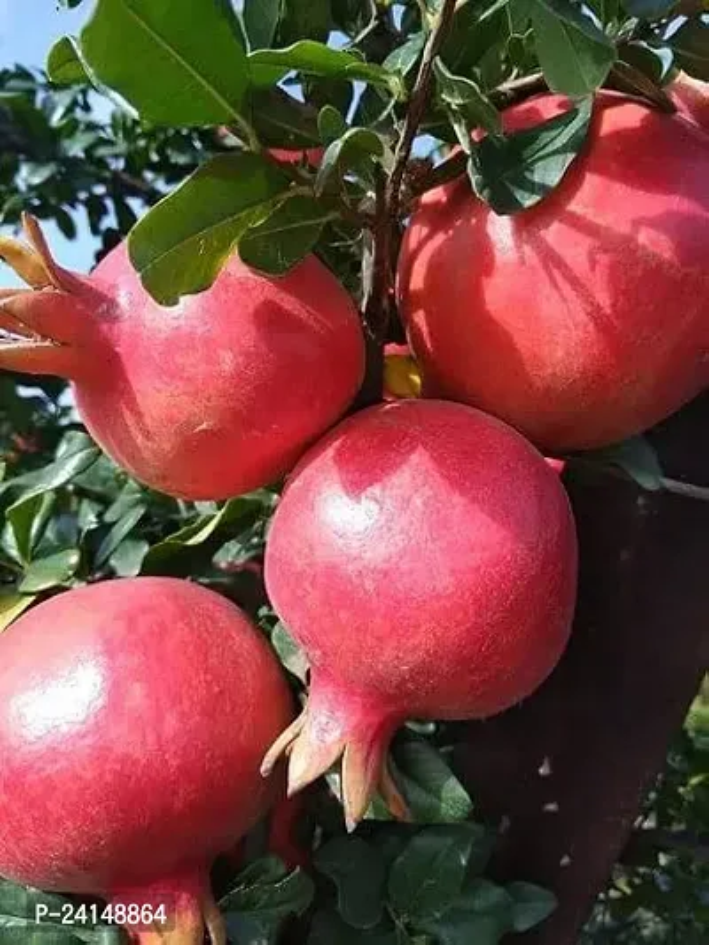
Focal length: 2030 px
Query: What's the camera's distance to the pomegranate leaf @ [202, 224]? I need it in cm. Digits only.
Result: 52.5
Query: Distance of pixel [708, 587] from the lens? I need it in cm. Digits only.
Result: 64.4
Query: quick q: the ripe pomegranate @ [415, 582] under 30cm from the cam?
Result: Nope
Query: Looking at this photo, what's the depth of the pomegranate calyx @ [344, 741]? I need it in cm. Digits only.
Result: 53.6
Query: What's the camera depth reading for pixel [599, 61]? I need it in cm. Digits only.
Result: 50.1
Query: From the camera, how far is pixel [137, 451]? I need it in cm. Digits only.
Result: 55.4
